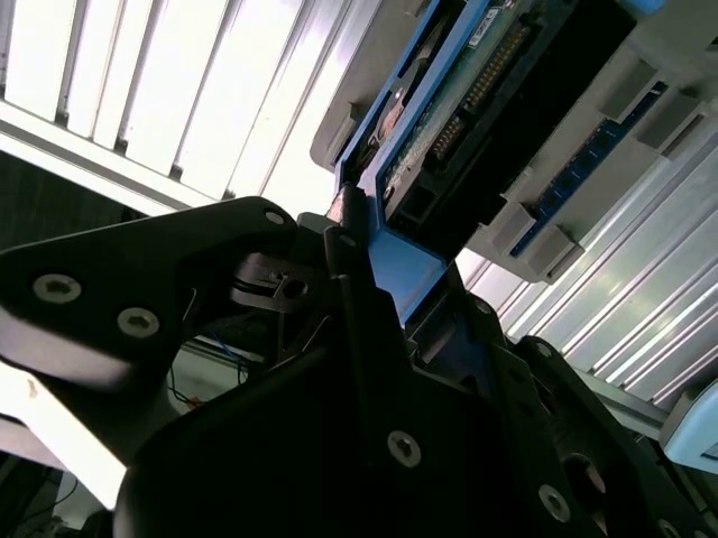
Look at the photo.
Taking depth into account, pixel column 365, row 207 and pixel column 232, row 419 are 9 centimeters apart.
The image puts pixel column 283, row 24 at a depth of 26 centimeters.
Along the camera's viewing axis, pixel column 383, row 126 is 20 centimeters out.
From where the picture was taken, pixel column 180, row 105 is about 29 centimeters away.
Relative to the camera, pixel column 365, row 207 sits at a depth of 14 centimeters.
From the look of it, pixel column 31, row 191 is 120 centimeters from the camera.
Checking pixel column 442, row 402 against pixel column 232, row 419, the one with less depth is pixel column 232, row 419.
